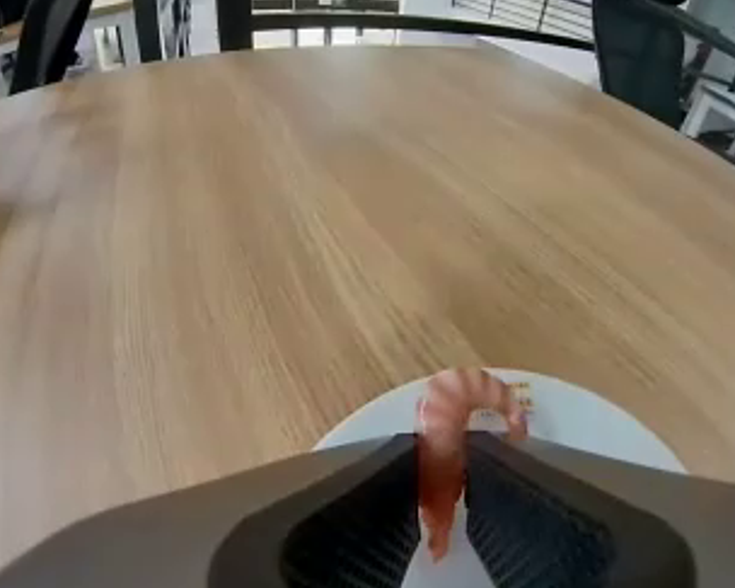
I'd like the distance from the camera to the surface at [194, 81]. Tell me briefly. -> Approximately 39.1 centimetres.
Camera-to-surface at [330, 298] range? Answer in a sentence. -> I'd estimate 17.8 centimetres.
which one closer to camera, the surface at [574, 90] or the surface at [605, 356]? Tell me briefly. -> The surface at [605, 356], by the look of it.
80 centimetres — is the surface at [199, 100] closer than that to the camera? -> Yes
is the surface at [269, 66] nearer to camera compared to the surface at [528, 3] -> Yes
